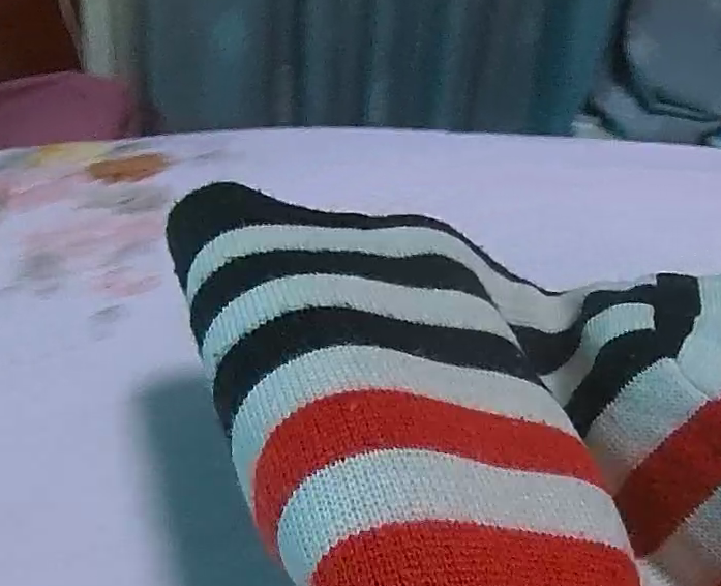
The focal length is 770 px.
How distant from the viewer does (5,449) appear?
292mm

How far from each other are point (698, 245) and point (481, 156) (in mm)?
158

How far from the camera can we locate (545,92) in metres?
1.538

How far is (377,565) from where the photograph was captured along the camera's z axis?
11.8 centimetres

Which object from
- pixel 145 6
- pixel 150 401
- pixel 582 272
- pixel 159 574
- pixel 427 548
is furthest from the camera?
pixel 145 6

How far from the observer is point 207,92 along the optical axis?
4.779ft

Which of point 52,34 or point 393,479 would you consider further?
point 52,34

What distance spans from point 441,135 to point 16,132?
3.436ft

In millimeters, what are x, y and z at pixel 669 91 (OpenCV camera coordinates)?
(605, -435, 1460)

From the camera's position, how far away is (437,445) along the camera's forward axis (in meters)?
0.137

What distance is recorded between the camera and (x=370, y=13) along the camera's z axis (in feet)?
4.658

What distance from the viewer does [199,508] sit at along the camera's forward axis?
267 millimetres

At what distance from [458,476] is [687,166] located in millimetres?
469

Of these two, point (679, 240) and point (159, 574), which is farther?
point (679, 240)

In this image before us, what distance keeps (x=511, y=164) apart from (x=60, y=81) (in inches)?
47.21

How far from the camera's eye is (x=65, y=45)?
1405 mm

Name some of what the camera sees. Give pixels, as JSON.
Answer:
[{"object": "small knit garment", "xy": [429, 466]}]

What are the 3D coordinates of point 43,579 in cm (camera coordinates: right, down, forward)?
(-11.5, 9.2, 24.2)
